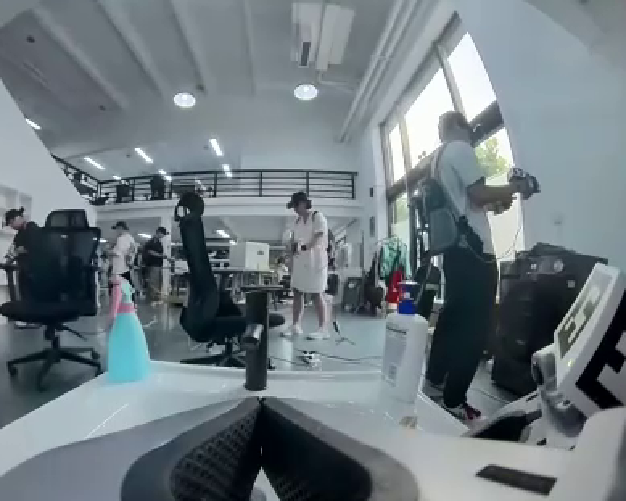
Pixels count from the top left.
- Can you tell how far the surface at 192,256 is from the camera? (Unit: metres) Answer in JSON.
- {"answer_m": 1.291}
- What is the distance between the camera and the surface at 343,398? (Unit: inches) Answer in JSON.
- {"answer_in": 15.5}
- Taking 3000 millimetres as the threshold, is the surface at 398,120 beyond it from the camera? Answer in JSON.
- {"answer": true}
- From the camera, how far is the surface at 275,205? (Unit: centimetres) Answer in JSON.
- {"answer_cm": 692.2}
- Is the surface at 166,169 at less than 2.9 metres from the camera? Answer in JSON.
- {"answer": false}
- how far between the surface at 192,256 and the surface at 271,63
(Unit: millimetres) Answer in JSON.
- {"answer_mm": 6233}
